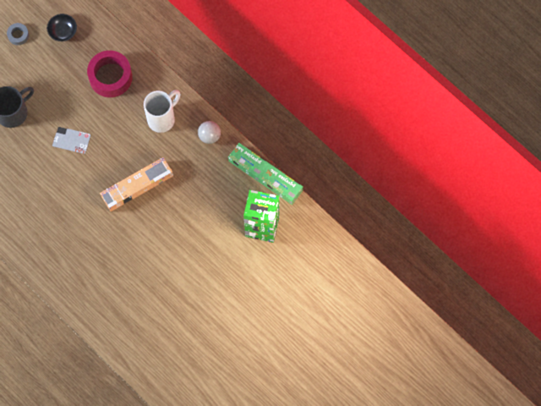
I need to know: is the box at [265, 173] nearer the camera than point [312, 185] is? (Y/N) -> Y
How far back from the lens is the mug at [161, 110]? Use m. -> roughly 3.9 meters
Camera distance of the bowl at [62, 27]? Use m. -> roughly 3.9 meters
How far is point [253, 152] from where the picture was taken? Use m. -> roughly 3.8 meters
